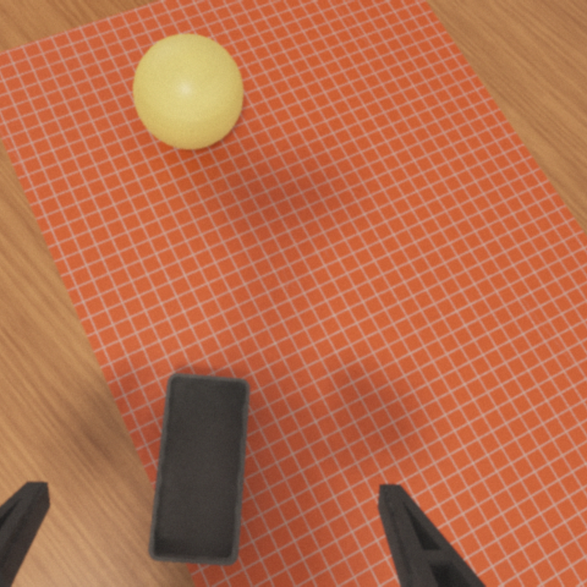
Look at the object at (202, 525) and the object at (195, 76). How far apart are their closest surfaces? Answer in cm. 11.6
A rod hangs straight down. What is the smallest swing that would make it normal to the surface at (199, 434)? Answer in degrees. 0
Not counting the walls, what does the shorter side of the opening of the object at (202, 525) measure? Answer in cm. 3.5
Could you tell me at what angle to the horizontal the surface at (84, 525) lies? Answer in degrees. 0
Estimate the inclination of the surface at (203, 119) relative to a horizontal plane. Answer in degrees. 64
